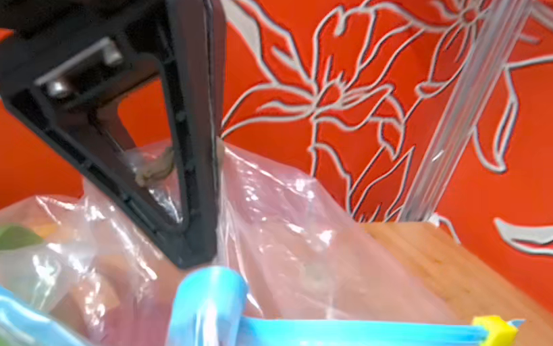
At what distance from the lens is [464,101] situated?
750 millimetres

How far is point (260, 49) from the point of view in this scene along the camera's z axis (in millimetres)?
557

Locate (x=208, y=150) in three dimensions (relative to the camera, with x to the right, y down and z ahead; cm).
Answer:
(-2.4, -0.7, 15.7)

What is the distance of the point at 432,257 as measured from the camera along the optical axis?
66.7 cm

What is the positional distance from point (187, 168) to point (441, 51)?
0.62 metres

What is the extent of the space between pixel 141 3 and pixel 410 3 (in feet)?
1.85

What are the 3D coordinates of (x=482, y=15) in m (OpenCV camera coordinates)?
(0.285, -0.203, 0.713)

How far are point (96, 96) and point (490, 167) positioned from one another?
69.4 centimetres

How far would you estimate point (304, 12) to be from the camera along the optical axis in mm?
566

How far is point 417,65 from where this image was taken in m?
0.69

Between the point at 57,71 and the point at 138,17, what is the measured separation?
0.099 feet

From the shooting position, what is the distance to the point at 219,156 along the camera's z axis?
165 mm

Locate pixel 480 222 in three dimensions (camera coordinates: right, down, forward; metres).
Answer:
(0.305, 0.075, 0.739)

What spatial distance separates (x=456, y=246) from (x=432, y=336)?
1.902ft

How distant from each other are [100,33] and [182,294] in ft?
0.26

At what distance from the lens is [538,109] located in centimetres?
68.6

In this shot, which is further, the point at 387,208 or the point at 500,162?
the point at 387,208

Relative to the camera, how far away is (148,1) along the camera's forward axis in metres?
0.14

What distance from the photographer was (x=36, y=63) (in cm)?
13.8
